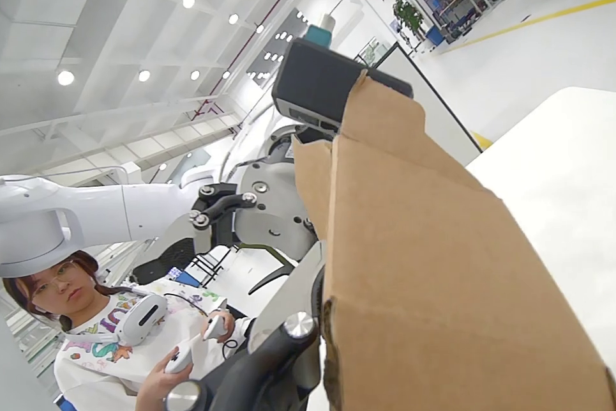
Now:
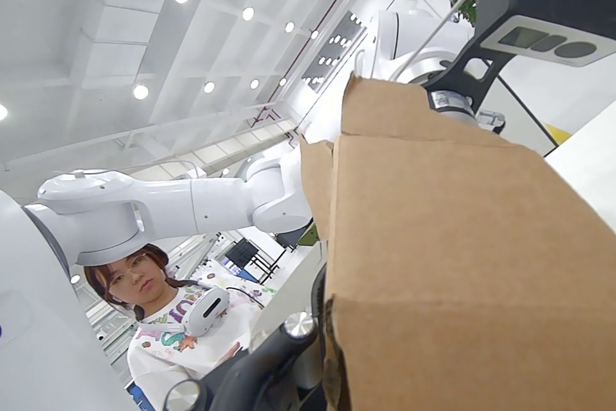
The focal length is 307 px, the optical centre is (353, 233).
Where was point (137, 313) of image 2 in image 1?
[63, 323]
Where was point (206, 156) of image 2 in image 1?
[140, 149]
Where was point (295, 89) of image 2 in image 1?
[239, 83]
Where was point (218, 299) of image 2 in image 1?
[155, 306]
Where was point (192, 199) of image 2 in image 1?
[125, 206]
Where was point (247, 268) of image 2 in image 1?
[189, 270]
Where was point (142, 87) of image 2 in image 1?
[66, 72]
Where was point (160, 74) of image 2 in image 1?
[88, 59]
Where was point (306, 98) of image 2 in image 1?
[250, 93]
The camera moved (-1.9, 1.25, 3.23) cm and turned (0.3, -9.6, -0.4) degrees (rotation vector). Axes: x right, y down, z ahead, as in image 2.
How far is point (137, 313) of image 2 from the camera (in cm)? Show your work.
Same point in image 1: (63, 323)
Lens distortion: too large to triangulate
Depth ≈ 85.3 cm
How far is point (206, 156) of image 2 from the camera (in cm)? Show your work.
Same point in image 1: (140, 149)
Lens distortion: too large to triangulate
Depth ≈ 572.5 cm
